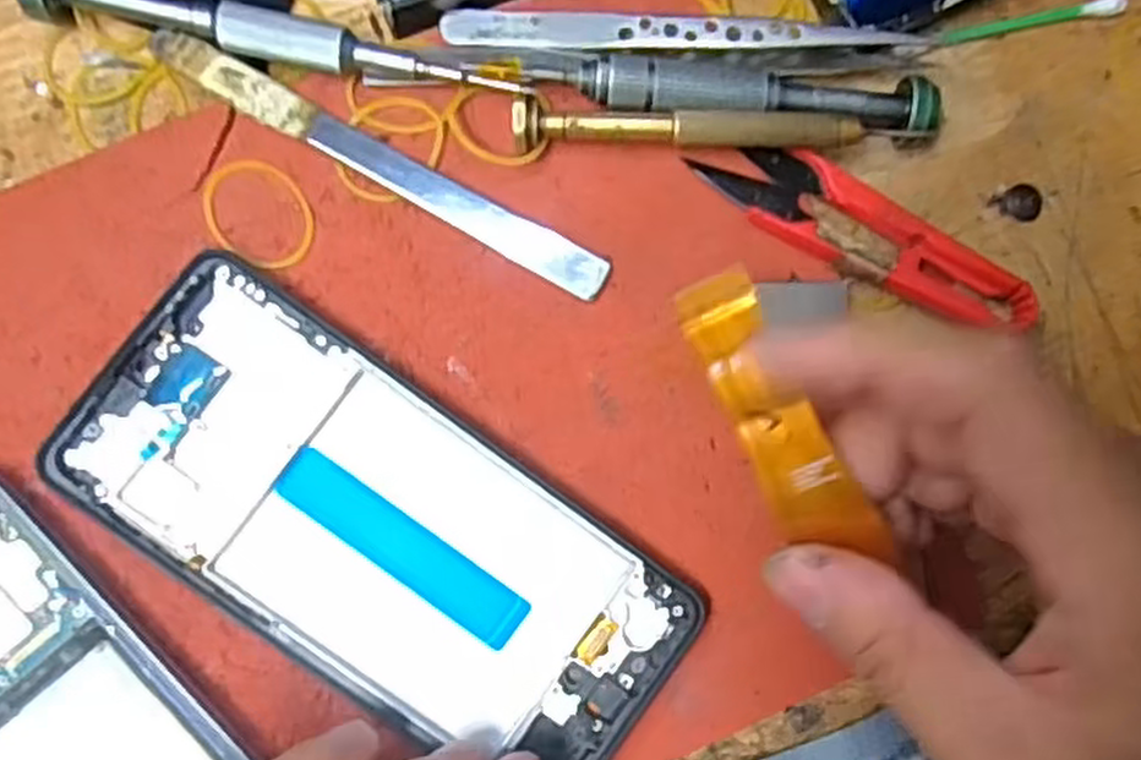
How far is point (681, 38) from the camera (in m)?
0.238
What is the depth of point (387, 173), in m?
0.238
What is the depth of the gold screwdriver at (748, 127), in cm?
24.5
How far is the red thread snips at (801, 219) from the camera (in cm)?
25.3
